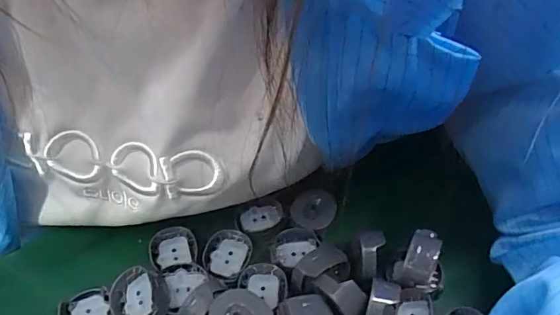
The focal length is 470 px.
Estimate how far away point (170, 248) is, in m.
0.25
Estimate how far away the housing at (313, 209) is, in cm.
26.7
